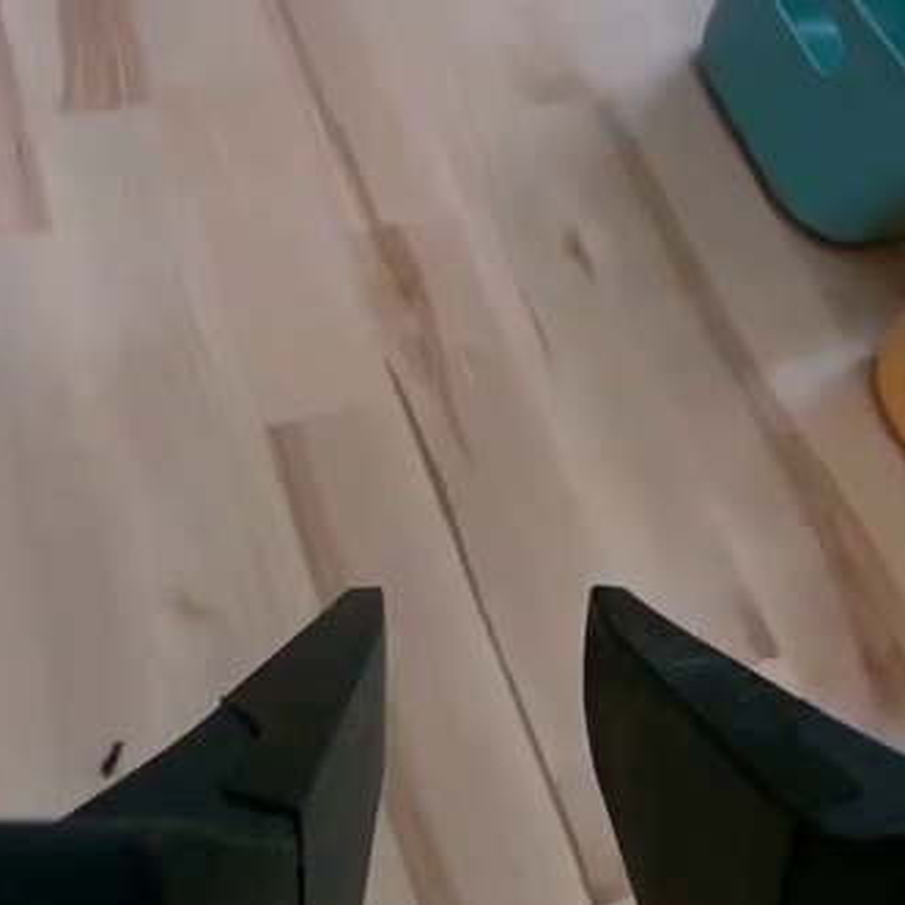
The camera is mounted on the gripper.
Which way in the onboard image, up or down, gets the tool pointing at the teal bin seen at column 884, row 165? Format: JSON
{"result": "up"}

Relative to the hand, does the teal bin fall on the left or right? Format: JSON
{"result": "right"}

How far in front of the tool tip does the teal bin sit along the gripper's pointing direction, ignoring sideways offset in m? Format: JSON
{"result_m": 0.227}

